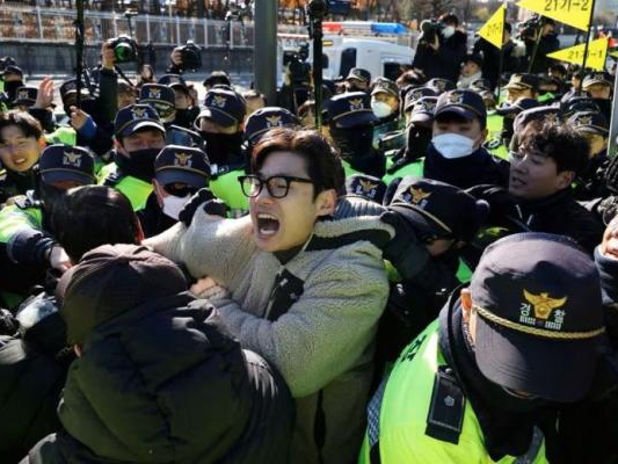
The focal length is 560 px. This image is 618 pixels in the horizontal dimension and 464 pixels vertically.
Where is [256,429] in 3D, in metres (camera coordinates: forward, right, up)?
(1.34, -0.13, -0.48)

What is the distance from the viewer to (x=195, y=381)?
3.73 feet

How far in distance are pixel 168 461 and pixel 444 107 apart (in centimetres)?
280

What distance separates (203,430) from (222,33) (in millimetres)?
27193

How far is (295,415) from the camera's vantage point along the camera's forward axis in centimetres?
167

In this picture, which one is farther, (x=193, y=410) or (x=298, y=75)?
(x=298, y=75)

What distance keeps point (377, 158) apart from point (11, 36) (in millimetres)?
21267

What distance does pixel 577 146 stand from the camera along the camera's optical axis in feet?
9.35

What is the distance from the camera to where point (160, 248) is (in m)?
2.04

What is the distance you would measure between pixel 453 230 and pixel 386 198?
53 centimetres

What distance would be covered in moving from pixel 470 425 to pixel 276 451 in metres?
0.49

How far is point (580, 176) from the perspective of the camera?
398cm

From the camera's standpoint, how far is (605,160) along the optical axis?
3.84 meters

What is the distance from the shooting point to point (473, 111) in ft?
11.0

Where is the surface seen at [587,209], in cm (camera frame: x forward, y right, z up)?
(299, 148, 12)

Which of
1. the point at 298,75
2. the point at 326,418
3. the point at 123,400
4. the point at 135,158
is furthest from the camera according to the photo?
the point at 298,75

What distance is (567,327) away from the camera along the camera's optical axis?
1.32 metres

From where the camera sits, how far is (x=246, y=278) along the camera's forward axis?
191cm

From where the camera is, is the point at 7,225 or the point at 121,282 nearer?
the point at 121,282

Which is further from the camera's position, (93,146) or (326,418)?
(93,146)

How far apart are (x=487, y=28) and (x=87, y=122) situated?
556 centimetres

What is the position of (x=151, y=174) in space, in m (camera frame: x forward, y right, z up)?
(3.50, -0.99, 0.36)

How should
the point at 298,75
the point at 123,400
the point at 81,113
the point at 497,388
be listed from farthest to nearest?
the point at 298,75
the point at 81,113
the point at 497,388
the point at 123,400
